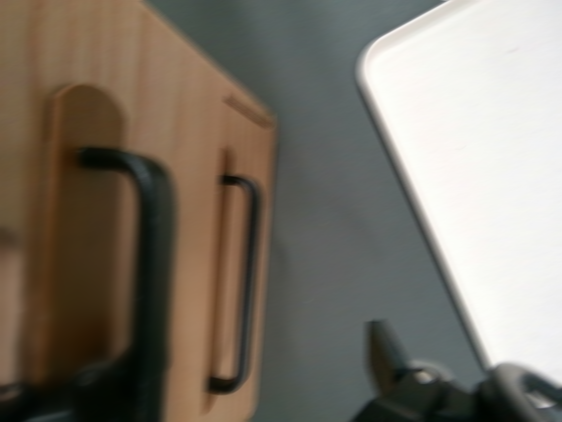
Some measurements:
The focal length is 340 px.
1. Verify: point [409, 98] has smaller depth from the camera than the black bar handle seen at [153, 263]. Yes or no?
no
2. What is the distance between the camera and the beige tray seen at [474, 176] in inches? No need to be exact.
13 inches
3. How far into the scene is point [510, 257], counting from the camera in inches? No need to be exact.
13 inches
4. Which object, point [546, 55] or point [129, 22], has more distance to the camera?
point [546, 55]
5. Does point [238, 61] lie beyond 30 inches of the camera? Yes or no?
no
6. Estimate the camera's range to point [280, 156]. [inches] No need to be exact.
15 inches
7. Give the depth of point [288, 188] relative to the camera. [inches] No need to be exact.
15 inches
